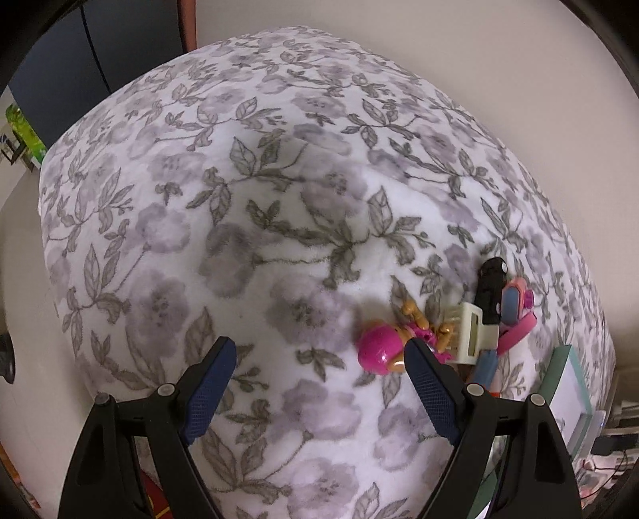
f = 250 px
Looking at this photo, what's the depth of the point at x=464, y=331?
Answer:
17.2 cm
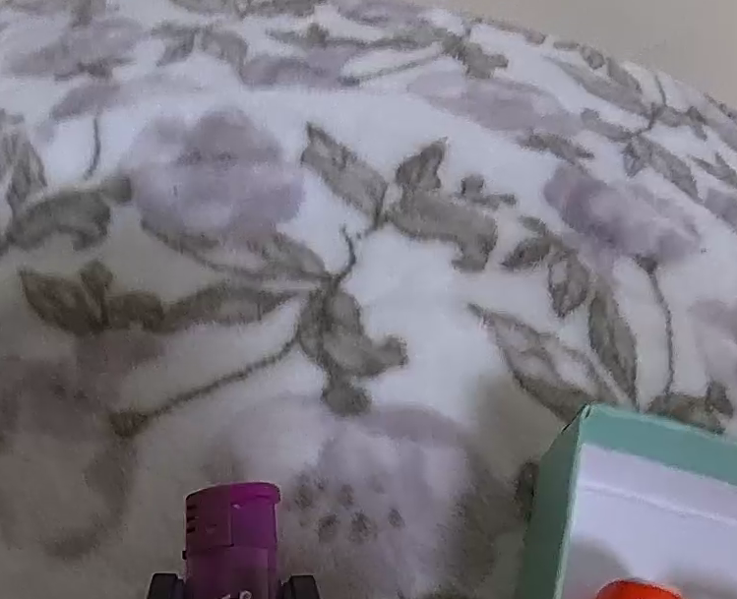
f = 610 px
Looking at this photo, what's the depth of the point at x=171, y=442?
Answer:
14.8 cm
